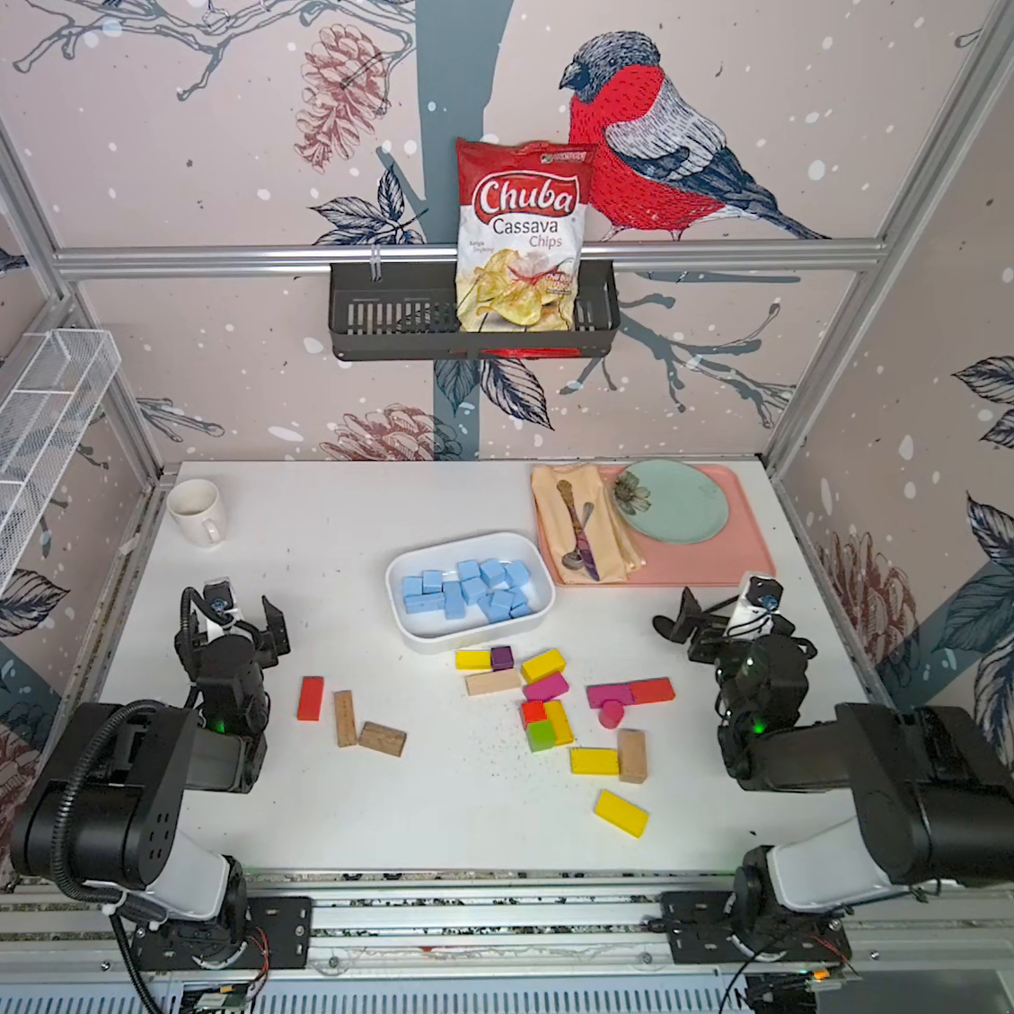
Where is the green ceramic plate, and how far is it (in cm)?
(673, 502), 114.9 cm
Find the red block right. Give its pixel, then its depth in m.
(648, 690), 0.929 m
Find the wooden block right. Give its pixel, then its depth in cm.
(632, 743), 86.6 cm
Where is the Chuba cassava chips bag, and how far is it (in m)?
(521, 204), 0.841 m
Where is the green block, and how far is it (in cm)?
(542, 733), 87.9 cm
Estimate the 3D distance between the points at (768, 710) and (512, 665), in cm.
34.2
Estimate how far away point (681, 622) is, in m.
0.840
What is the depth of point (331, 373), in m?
1.126
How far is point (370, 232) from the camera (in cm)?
94.8
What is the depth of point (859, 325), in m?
1.013
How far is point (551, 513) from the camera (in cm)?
112.9
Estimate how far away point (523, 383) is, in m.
1.154
